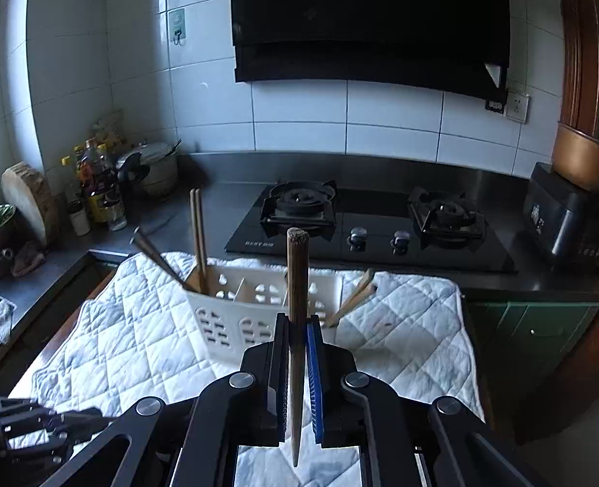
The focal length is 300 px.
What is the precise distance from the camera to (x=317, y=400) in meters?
0.076

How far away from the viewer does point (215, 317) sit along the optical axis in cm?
35.4

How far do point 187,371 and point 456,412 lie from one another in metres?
0.421

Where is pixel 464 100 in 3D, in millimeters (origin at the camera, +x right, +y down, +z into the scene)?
(560, -485, 812)

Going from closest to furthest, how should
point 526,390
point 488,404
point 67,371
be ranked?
point 488,404, point 67,371, point 526,390

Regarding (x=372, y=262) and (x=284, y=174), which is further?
(x=284, y=174)

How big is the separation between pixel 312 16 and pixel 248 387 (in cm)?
94.7

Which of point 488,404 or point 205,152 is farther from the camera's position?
point 205,152

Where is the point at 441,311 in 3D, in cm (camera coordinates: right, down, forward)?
(25.7, 12.0, 48.5)

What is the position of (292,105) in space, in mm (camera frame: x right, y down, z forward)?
(-22, -472, 944)

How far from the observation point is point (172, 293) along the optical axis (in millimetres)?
543

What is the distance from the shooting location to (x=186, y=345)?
436mm

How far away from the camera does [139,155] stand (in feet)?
2.883

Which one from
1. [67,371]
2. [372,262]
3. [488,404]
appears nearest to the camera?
[488,404]

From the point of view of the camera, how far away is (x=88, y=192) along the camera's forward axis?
2.570 feet

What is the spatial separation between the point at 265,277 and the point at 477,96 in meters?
0.873

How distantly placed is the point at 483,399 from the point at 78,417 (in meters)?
0.497

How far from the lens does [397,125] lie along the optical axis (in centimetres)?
91.6

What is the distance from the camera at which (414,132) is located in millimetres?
917

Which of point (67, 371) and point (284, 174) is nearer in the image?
point (67, 371)

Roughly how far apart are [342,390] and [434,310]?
480 millimetres

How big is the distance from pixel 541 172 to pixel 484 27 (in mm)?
474

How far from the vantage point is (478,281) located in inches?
23.25
